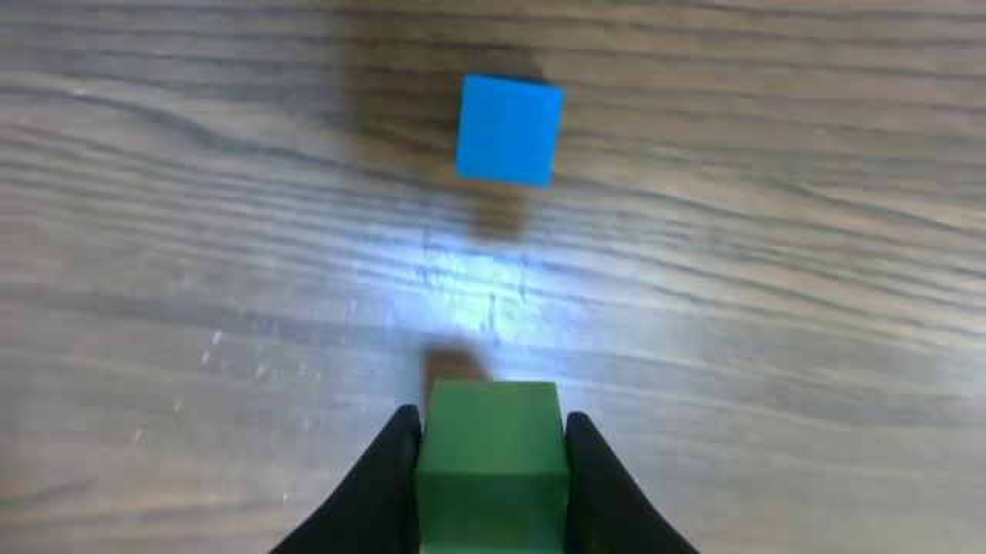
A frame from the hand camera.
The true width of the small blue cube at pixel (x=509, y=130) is 1 inch.
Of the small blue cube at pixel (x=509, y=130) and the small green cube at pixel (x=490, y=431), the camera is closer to the small green cube.
